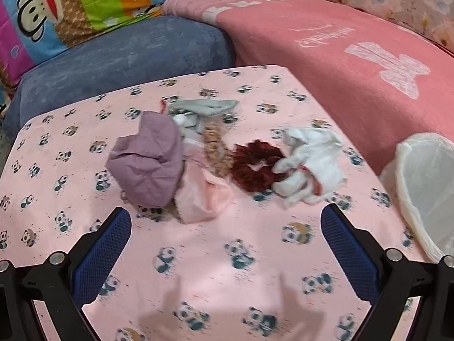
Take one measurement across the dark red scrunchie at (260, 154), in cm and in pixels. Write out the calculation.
Actual span ≈ 7.0 cm
Edge pixels: (257, 139), (258, 191)
Apparent span = √((258 - 257)² + (191 - 139)²) = 52 px
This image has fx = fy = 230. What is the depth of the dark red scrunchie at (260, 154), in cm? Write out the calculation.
Distance from the camera = focal length · actual span / apparent span = 230 · 7.0 / 52 = 31.0 cm
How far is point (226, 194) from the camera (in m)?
0.28
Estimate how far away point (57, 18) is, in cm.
59.0
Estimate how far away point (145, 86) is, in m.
0.47
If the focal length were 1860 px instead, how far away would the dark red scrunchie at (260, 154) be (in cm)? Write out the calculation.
Distance from the camera = focal length · actual span / apparent span = 1860 · 7.0 / 52 = 250.4 cm
